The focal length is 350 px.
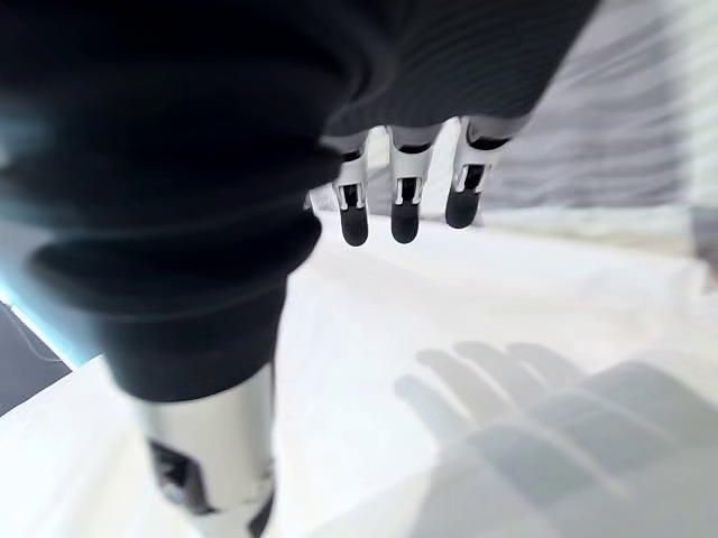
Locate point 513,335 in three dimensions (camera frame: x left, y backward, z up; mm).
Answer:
(-156, -324, -45)

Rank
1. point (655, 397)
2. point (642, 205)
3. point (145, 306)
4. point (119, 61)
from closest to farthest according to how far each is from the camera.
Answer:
1. point (119, 61)
2. point (145, 306)
3. point (655, 397)
4. point (642, 205)

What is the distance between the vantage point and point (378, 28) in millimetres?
62

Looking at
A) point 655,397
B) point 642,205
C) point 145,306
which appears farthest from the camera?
point 642,205

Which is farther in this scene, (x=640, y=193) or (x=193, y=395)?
(x=640, y=193)

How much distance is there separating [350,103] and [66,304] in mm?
69

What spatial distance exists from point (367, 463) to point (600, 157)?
0.330 meters

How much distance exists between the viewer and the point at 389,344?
0.394 m

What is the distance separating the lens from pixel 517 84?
9.1 cm

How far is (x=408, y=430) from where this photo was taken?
0.994 feet

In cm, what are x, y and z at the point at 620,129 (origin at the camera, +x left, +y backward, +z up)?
(-22.2, -28.2, 12.5)

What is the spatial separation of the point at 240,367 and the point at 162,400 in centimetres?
1.9

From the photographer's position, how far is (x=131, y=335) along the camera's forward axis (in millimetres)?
72

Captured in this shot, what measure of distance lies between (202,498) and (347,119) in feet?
0.410

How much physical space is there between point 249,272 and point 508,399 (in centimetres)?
27.4

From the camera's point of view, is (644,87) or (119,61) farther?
(644,87)

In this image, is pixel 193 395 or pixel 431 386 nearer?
pixel 193 395

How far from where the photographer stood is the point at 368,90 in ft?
0.254

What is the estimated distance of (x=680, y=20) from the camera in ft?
0.704

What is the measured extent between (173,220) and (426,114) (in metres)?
0.076

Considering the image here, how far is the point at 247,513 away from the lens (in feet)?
0.404

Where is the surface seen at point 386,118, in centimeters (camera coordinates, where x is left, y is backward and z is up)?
(-1.3, -10.2, 4.8)

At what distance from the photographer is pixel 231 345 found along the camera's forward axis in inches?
3.09
